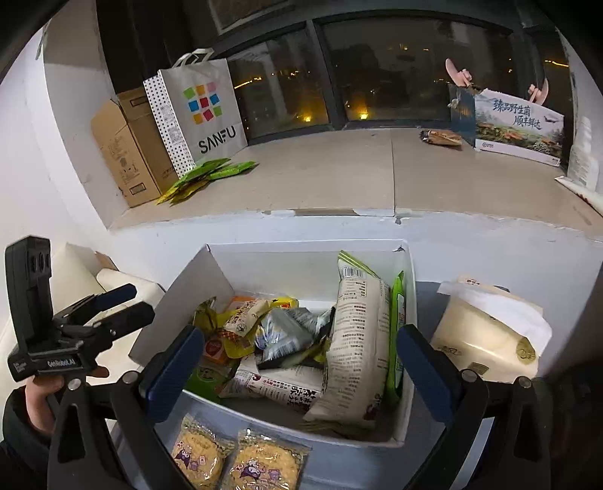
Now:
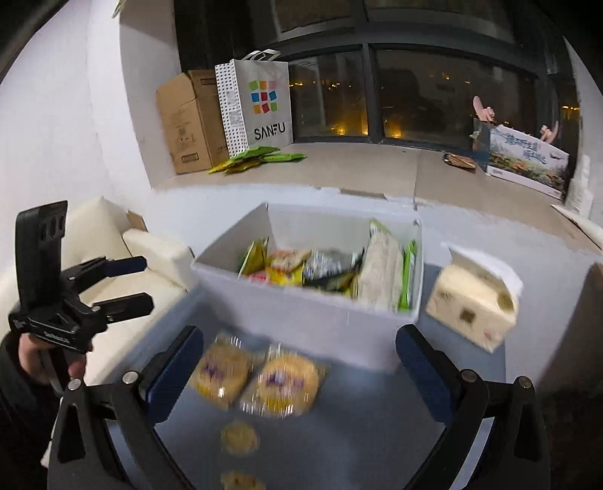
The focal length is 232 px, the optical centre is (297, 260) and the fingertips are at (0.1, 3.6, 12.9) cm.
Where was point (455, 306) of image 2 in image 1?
[462, 359]
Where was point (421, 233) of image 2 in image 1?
[409, 260]
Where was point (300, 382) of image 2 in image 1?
[275, 474]
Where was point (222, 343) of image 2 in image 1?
[191, 428]
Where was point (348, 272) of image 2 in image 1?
[311, 346]
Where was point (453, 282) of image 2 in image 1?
[459, 331]
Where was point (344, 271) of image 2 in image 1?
[303, 346]
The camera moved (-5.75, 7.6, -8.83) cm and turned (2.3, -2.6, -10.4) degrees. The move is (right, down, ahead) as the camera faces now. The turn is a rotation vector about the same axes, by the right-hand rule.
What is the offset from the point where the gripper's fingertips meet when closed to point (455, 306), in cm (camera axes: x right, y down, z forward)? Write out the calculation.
Same point in image 1: (462, 359)
Lens distortion: too large to triangulate
Estimated depth ≈ 25.5 cm
Right of the camera ≈ 21.3 cm
Down from the camera ≈ 6.2 cm
Offset = (right, down, depth) − fingertips = (21.3, 6.2, 25.5) − (0.1, 3.6, 12.9) = (21.2, 2.6, 12.6) cm
Would closing now pinch that exact spot? no
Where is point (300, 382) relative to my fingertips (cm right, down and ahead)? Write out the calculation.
Same point in image 1: (275, 474)
Lens distortion: too large to triangulate
Estimated depth ≈ 24.3 cm
Right of the camera ≈ 0.3 cm
Down from the camera ≈ 14.2 cm
Offset = (right, down, depth) − fingertips = (0.3, 14.2, 24.3) − (0.1, 3.6, 12.9) = (0.2, 10.6, 11.4) cm
Would closing now pinch that exact spot? no
